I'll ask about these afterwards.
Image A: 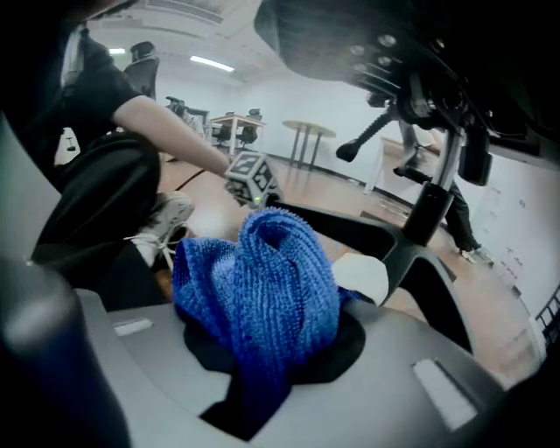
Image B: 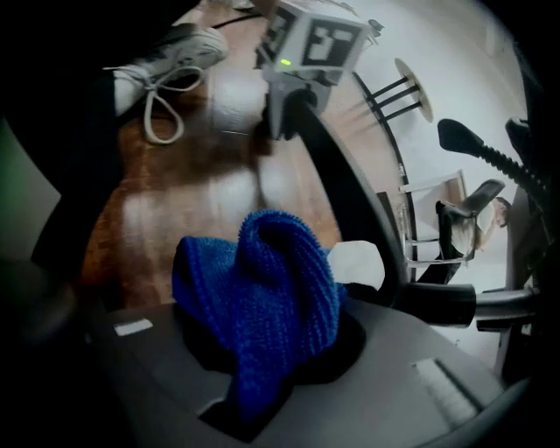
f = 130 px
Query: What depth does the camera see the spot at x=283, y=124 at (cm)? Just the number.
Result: 18.3
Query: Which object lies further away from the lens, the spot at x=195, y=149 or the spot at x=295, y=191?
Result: spot at x=295, y=191
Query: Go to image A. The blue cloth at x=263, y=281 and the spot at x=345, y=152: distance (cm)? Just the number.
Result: 29.7
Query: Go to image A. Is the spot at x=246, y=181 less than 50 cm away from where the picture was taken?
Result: yes
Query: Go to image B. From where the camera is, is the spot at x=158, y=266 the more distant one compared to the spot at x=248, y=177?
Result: no
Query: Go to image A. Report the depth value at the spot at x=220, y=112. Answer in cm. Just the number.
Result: 334.9
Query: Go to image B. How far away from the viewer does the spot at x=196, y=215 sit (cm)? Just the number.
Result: 15.9
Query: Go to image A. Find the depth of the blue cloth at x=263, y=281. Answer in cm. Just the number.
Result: 5.0
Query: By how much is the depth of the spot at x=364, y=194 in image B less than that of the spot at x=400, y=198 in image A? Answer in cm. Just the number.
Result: 167.7
